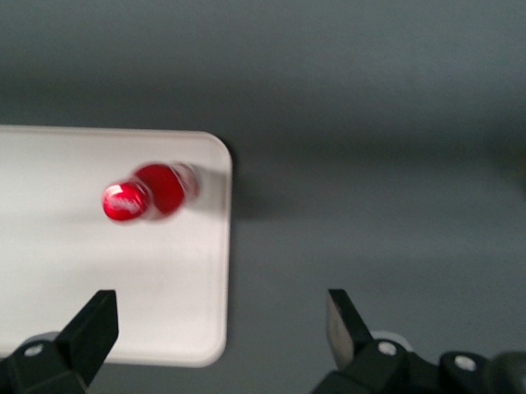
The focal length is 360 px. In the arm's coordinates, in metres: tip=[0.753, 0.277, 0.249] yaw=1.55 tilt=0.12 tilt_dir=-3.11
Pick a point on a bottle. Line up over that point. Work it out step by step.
Bottle: at (159, 187)
Spot straight below the gripper: (235, 217)
Offset right in the image ≈ -0.052 m
Offset up in the image ≈ 0.043 m
Image right, in the arm's axes = (cos(yaw), sin(yaw)) = (cos(1.55), sin(1.55)) = (0.021, 1.000)
Image up, in the arm's axes = (-sin(yaw), cos(yaw)) = (-1.000, 0.021)
Move = offset right × image right + offset up × image up = -0.052 × (0.021, 1.000) + 0.043 × (-1.000, 0.021) = (-0.044, -0.051) m
Goal = tip + move = (0.753, 0.277) + (-0.044, -0.051) = (0.709, 0.226) m
Distance to move = √((-0.044)² + (-0.051)²) = 0.067 m
Lined up before the move (within 0.02 m)? 0.067 ≥ 0.02, so no
